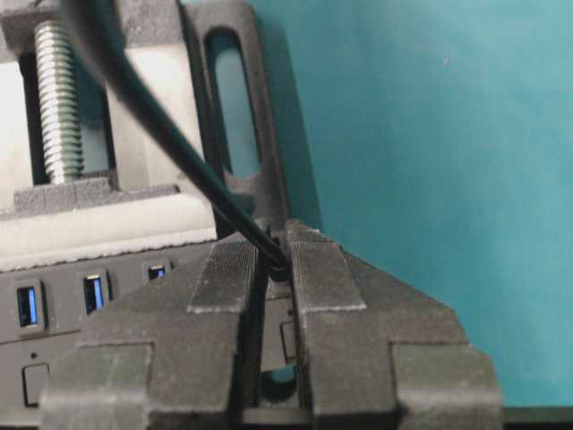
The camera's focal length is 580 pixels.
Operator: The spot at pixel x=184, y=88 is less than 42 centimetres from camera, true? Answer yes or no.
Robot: yes
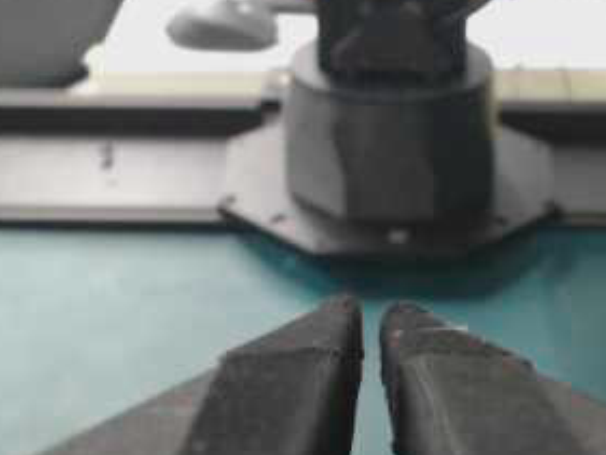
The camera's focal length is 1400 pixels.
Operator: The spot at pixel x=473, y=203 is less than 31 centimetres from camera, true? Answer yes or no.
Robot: no
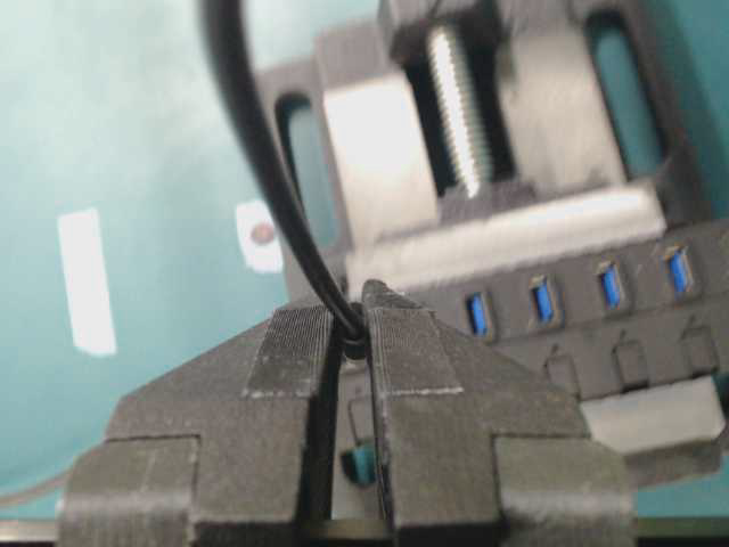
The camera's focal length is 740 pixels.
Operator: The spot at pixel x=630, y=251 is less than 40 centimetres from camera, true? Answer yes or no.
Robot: yes
